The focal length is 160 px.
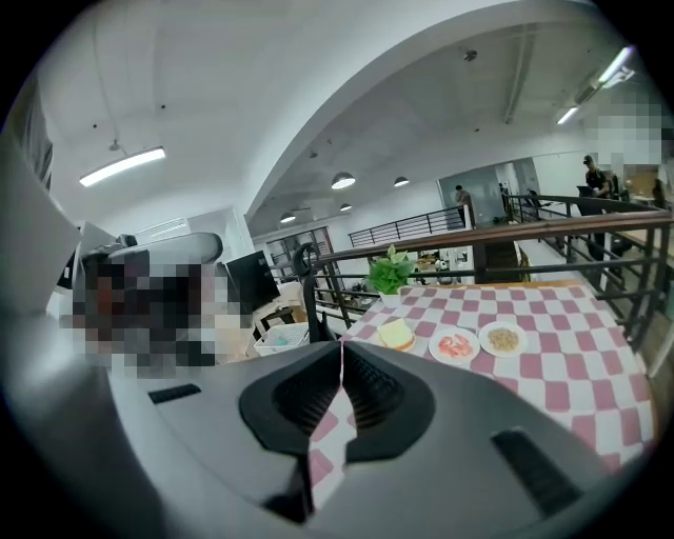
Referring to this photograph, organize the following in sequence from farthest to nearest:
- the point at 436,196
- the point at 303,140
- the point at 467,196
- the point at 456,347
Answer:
the point at 436,196 → the point at 467,196 → the point at 303,140 → the point at 456,347

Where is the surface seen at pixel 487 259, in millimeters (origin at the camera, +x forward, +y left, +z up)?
(665, -780, 35)

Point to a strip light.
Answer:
[122,165]

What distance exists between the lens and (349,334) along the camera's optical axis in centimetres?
64.1

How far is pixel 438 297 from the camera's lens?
2.212 feet

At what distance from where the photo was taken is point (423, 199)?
16.982 ft

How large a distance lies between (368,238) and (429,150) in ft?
14.258

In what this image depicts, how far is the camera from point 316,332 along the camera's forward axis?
79.4 centimetres

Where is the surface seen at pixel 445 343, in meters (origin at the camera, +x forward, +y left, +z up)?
(0.410, -0.327, -0.242)

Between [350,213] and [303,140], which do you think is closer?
[303,140]

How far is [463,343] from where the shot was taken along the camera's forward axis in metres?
0.377

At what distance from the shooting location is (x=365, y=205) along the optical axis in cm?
657.2

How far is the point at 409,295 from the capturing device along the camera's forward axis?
0.786 metres

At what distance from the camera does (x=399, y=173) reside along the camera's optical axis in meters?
5.030

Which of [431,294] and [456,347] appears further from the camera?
[431,294]

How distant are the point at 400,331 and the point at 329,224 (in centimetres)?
680.3

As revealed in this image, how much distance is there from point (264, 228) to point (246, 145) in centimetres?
365.4

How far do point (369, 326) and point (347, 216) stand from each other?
689.8 cm
